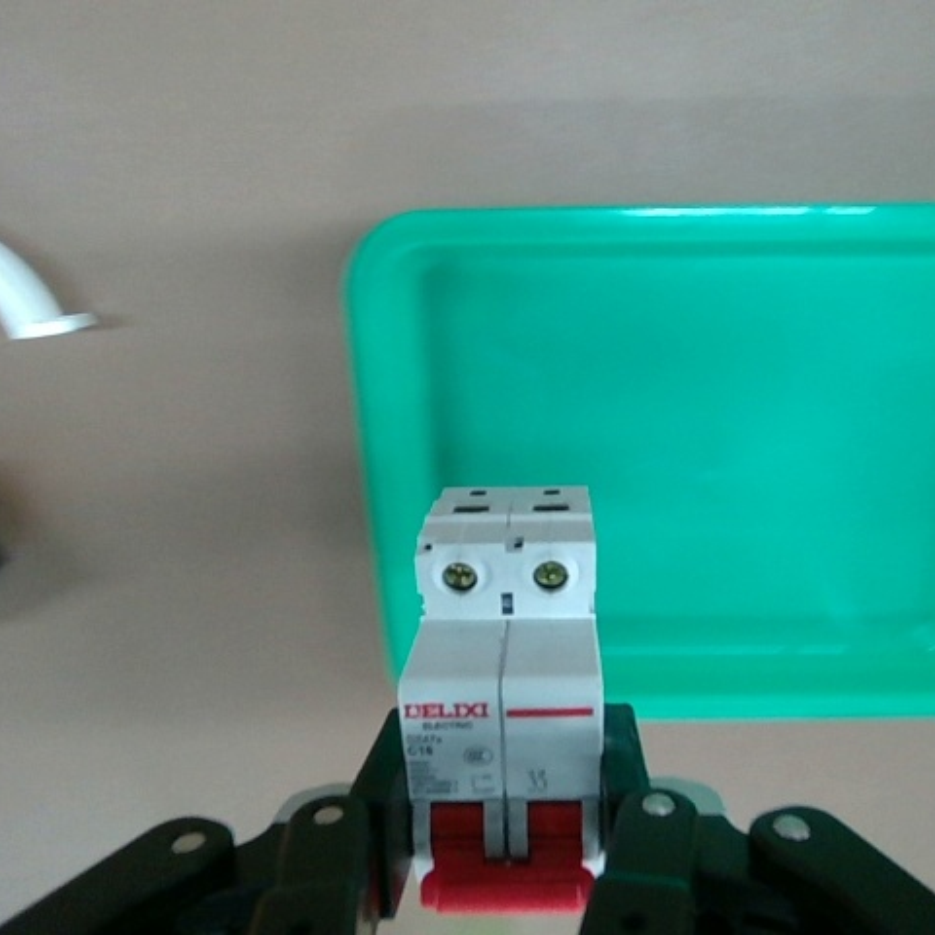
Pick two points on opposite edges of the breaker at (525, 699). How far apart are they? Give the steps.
Physical span ≈ 3.5 cm
Edge pixels: (400, 699), (602, 699)
Apparent span = 602 - 400 = 202 px
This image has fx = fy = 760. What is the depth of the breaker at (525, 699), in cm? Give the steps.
Depth = focal length * physical span / apparent span = 760 * 3.5 / 202 = 13.2 cm
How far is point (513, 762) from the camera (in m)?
0.132
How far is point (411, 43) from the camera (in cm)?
30.9
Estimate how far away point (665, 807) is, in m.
0.116
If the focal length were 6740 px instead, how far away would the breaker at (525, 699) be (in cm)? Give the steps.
Depth = focal length * physical span / apparent span = 6740 * 3.5 / 202 = 116.8 cm
